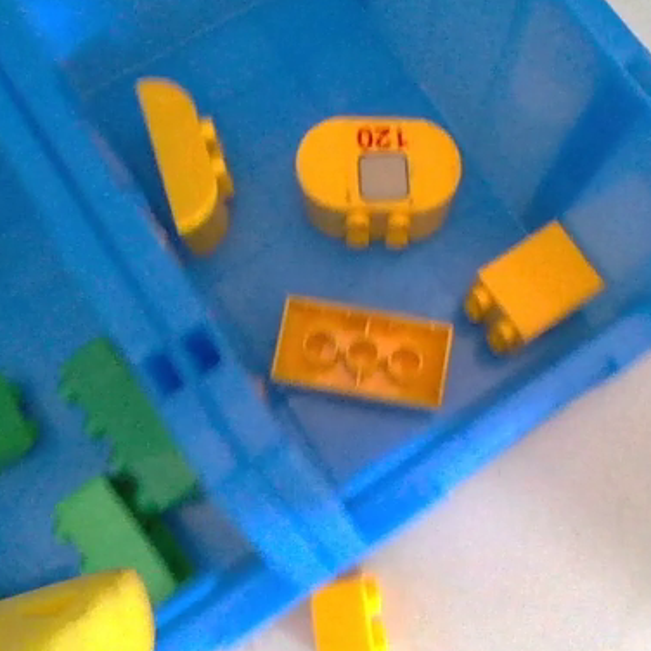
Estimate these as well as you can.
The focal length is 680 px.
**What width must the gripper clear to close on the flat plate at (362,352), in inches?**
Approx. 1.3 inches.

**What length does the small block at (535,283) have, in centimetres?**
Approx. 4.6 centimetres.

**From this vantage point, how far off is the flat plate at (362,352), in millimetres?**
Approx. 257 millimetres.

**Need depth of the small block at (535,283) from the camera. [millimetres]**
Approx. 254 millimetres.

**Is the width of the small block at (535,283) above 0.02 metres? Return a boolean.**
True

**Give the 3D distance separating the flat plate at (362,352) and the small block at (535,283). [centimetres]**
Approx. 7.0 centimetres.

